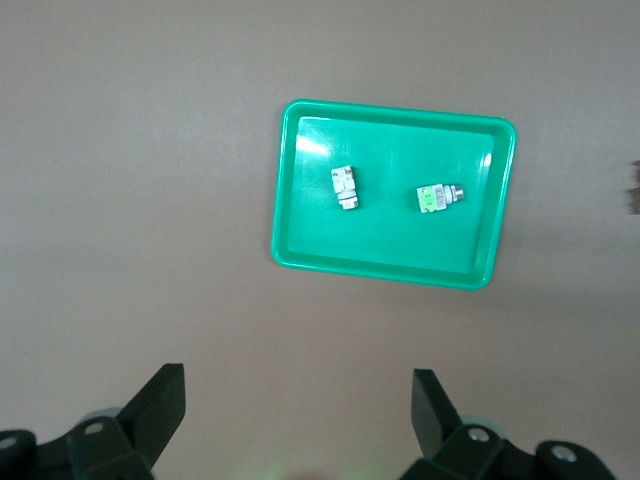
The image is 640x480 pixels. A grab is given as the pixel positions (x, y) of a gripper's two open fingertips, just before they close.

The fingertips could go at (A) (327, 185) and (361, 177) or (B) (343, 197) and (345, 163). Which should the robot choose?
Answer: A

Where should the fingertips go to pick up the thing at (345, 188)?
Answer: [[329, 191], [361, 184]]

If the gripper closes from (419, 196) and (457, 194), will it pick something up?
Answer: No

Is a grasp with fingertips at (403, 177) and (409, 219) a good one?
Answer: No

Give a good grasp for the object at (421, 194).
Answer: [[435, 177], [442, 214]]

